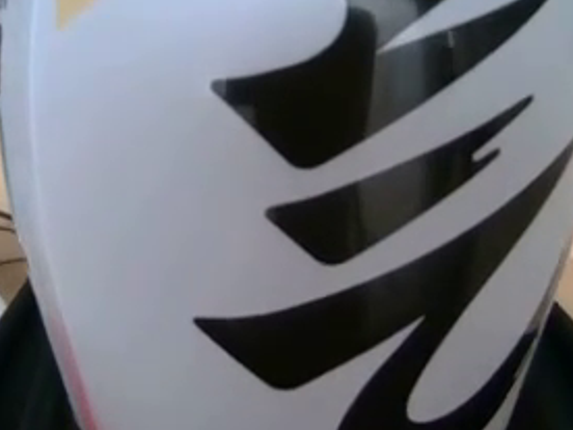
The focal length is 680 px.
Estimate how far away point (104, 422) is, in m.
0.078
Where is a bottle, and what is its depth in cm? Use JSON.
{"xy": [293, 414], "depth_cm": 7.1}
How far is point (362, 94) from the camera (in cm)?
5.7
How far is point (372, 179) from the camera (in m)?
0.060
